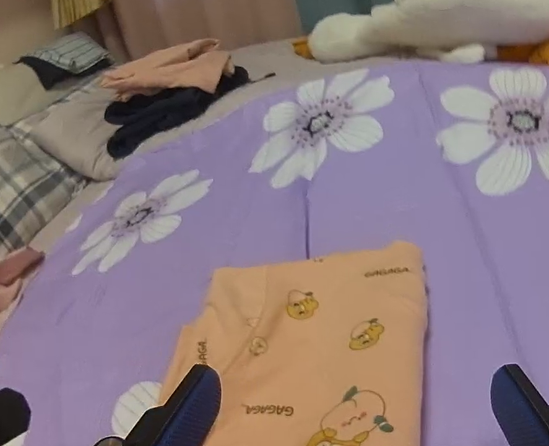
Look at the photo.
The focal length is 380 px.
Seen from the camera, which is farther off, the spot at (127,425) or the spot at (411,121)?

The spot at (411,121) is deeper.

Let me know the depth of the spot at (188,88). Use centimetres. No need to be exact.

The spot at (188,88) sits about 74 cm away.

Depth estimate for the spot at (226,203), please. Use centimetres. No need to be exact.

The depth is 52 cm.

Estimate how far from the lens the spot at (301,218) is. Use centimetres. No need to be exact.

I'd say 42 cm.

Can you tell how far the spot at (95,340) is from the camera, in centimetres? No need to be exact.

It's roughly 37 cm from the lens.

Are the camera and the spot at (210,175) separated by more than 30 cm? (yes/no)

yes

